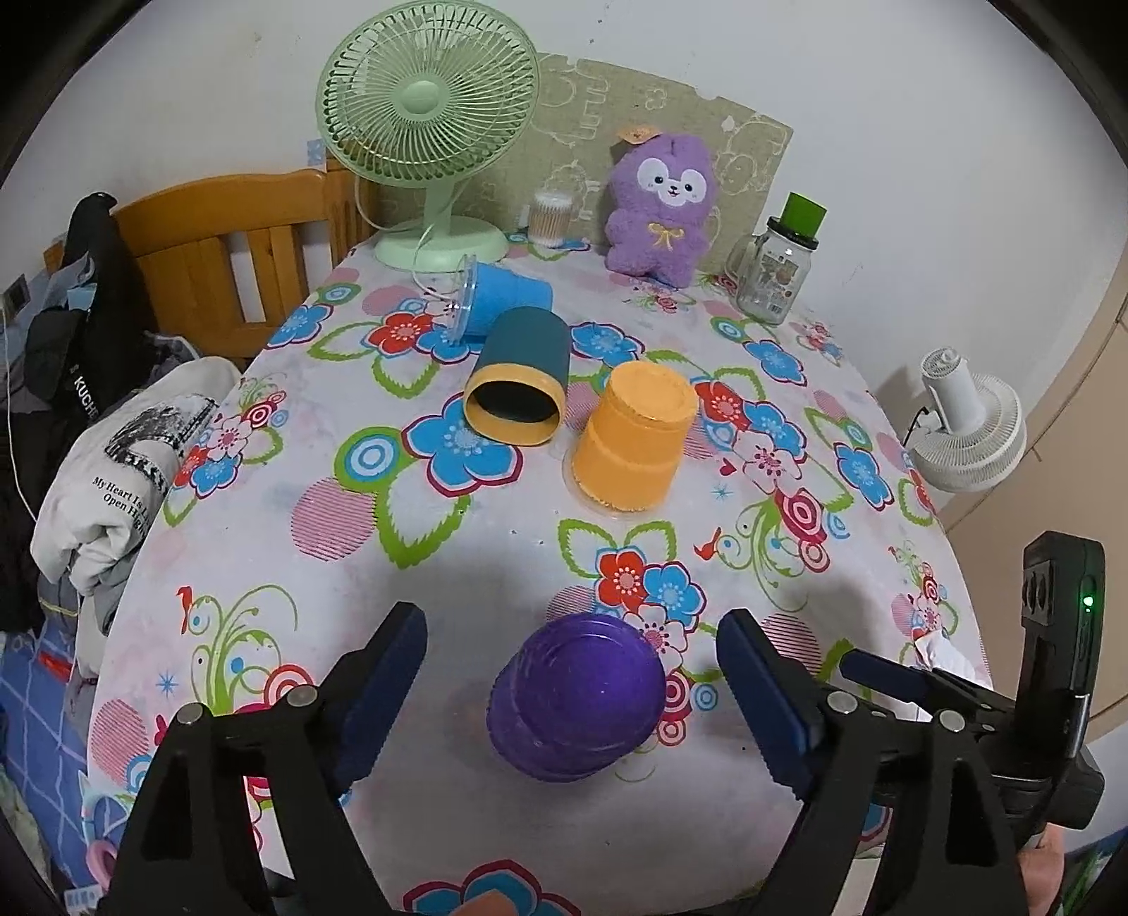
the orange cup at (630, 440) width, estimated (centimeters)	5.9
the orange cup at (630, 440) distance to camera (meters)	0.231
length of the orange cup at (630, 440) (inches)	3.6
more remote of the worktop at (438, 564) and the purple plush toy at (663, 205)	purple plush toy
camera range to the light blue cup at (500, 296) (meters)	0.320
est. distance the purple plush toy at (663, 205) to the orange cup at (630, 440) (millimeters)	393
